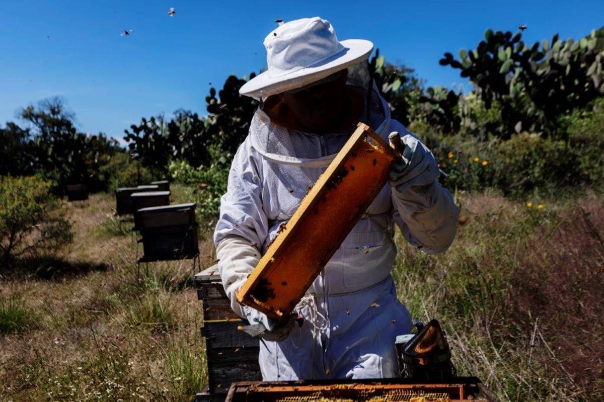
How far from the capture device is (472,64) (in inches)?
566

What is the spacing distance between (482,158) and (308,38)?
9399 millimetres

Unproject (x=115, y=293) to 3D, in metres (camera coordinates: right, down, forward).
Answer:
(-2.04, 1.01, 5.78)

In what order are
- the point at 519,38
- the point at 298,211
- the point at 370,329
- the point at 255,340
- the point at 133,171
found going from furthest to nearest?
the point at 133,171 > the point at 519,38 > the point at 255,340 > the point at 370,329 > the point at 298,211

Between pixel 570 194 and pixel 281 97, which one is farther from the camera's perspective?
pixel 570 194

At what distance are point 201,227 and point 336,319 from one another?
780 centimetres

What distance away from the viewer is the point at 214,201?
9.73 m

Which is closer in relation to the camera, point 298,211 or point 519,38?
point 298,211

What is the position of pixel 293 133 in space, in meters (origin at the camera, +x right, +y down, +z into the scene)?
(-0.04, -0.28, 2.20)

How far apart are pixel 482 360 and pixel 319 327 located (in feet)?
4.88

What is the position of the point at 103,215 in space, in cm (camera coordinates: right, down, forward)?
(-536, 38, 1426)

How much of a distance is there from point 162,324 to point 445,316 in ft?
8.27

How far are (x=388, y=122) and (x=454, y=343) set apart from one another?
1863 millimetres

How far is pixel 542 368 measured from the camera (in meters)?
2.97

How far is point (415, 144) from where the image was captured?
6.00 ft

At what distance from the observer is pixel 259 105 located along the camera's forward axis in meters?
2.41

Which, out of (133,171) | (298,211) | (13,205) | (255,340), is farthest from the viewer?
(133,171)

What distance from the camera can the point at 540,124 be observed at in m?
12.4

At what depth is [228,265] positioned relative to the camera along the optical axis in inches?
80.7

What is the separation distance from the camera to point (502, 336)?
3.53 meters

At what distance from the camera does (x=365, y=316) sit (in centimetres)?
211

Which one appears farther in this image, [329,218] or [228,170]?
[228,170]

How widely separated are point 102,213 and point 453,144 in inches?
376
